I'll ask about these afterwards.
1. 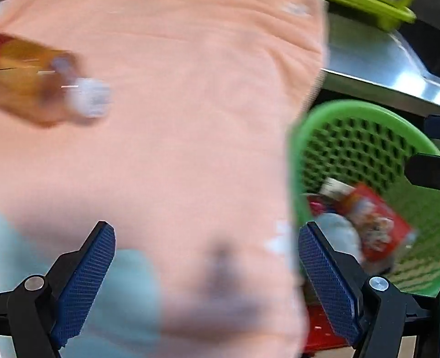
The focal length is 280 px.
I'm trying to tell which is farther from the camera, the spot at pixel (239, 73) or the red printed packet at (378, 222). The red printed packet at (378, 222)
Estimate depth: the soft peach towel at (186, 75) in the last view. Approximately 27.3 cm
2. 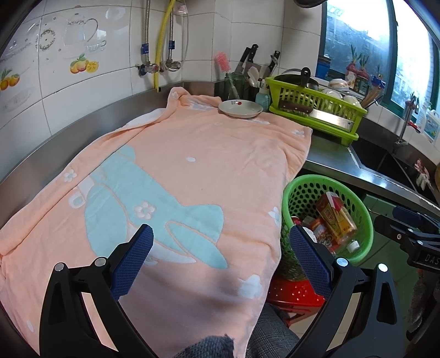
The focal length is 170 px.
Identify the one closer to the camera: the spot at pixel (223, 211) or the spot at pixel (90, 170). The spot at pixel (223, 211)
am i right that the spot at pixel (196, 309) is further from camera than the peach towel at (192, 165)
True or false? False
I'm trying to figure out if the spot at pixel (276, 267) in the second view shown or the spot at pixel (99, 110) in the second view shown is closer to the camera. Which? The spot at pixel (276, 267) in the second view shown
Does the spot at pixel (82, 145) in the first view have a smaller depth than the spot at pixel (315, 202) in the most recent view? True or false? True
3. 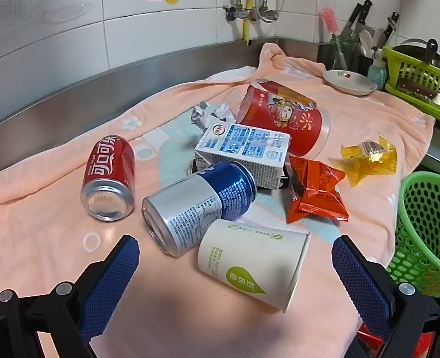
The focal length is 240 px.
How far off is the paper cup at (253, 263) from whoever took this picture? Approximately 17.4 cm
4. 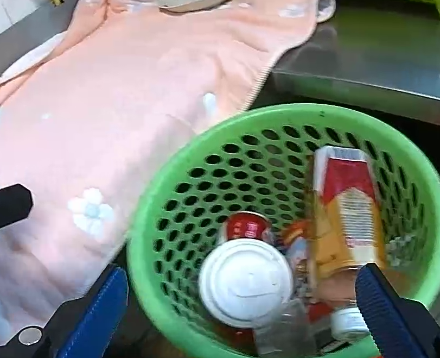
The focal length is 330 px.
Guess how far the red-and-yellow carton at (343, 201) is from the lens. Approximately 26.6 cm
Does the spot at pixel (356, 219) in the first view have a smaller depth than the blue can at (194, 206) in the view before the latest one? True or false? False
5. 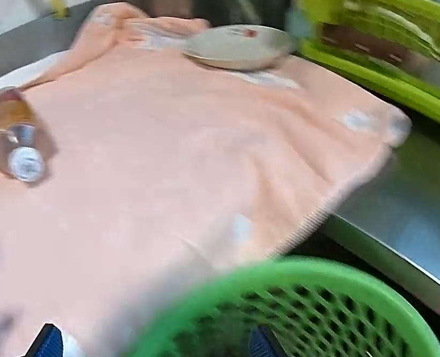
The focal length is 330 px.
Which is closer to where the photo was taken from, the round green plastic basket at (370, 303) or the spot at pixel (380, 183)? The round green plastic basket at (370, 303)
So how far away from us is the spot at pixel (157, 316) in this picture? Approximately 22.7 cm
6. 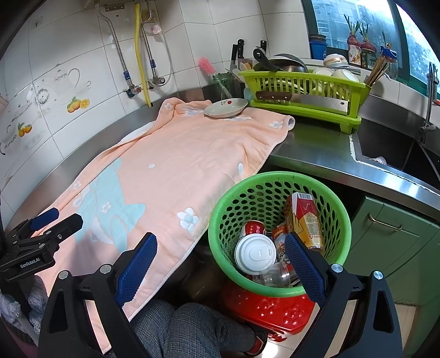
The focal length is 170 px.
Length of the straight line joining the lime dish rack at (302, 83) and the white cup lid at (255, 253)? Approximately 49.3 cm
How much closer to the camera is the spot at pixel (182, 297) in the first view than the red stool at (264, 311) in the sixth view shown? 19.5 cm
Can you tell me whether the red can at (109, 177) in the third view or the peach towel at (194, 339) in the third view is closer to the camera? The peach towel
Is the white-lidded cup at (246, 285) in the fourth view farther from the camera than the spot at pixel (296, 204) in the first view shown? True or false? True
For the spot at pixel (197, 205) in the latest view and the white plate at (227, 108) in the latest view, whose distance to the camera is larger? The white plate at (227, 108) in the latest view
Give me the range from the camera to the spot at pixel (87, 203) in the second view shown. Approximately 26.1 cm
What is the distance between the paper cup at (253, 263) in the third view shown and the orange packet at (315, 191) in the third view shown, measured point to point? Approximately 12.5 cm
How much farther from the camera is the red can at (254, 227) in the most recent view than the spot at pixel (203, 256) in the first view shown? 20.3 cm
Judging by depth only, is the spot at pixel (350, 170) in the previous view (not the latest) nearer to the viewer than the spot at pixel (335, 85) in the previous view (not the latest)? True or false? True
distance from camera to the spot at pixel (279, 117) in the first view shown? Approximately 26.2 cm
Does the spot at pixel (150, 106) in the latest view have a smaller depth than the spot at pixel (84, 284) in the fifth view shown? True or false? False
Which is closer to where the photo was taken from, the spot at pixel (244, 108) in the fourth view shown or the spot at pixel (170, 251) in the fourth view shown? The spot at pixel (170, 251) in the fourth view shown
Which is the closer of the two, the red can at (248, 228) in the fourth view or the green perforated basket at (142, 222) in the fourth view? The green perforated basket
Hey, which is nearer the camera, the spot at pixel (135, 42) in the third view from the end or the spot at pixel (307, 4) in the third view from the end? The spot at pixel (307, 4) in the third view from the end
